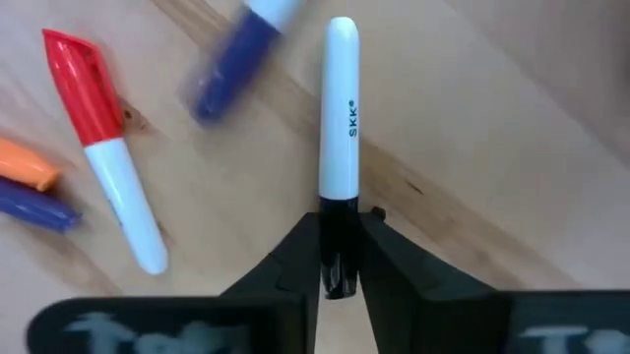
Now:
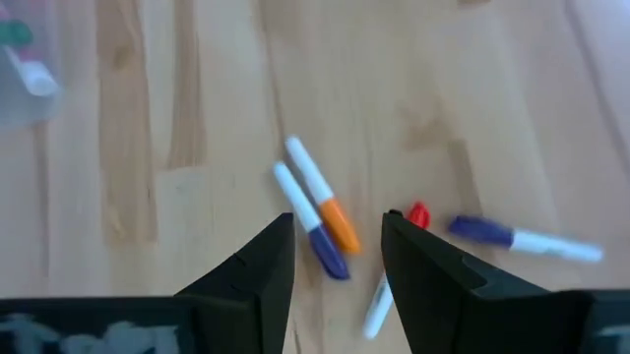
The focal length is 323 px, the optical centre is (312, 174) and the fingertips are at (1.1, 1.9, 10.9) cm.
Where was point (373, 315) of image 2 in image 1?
[129, 235]
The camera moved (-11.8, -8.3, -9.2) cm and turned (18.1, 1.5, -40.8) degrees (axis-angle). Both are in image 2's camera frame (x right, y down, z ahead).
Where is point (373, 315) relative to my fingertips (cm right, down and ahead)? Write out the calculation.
In image 1: (129, 235)
Lens distortion: small
With the camera's turn undone = (129, 235) rotated by (-18.1, -1.5, 40.8) degrees = (79, 189)
Disparity in x = 79 − 373 = -294 px
Pixels from centre = 79 − 312 = -233 px
Depth = (focal length × move right − pixels from centre × move ahead) ÷ disparity = (323 × (-11.8) − (-233) × (-9.2)) ÷ (-294) = (-3811.4 − 2143.6) ÷ (-294) = -5955 ÷ (-294) = 20.3 cm
Right of the camera = (x − centre x) × depth ÷ focal length = (373 − 312) × 20.3 ÷ 323 = 3.8 cm
Down from the camera = (y − centre y) × depth ÷ focal length = (315 − 174) × 20.3 ÷ 323 = 8.9 cm
From the fingertips = (right, down, depth) − fingertips = (3.8, 8.9, 20.3) − (1.1, 1.9, 10.9) = (2.7, 7.0, 9.4) cm
Between the fingers? no
